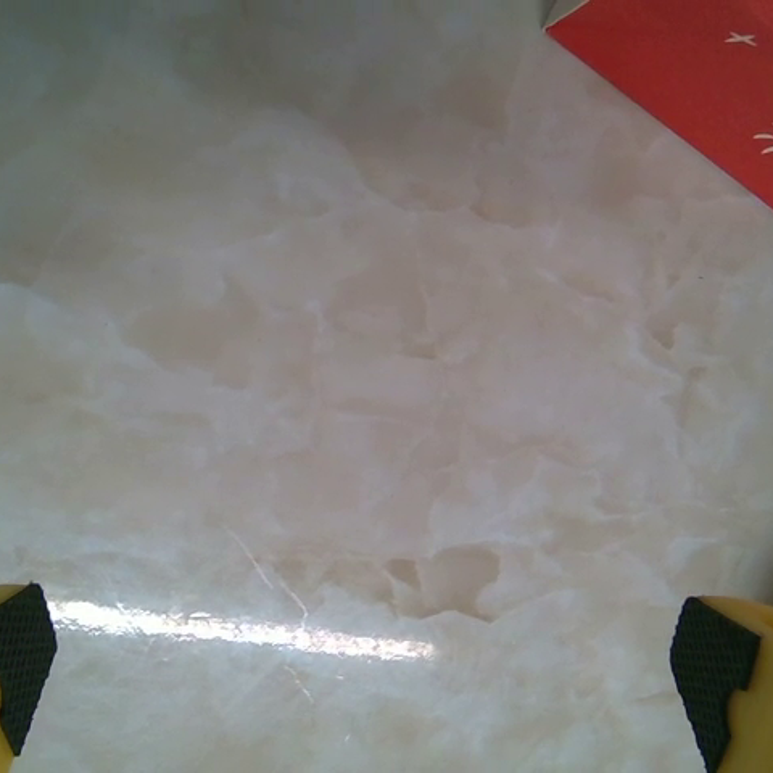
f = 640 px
### How far do the fingertips need to slide left or right to match up with the gift bag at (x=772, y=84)?
right by 101mm

### Up or down, going by the wrist camera, to point the end effector at the gift bag?
up

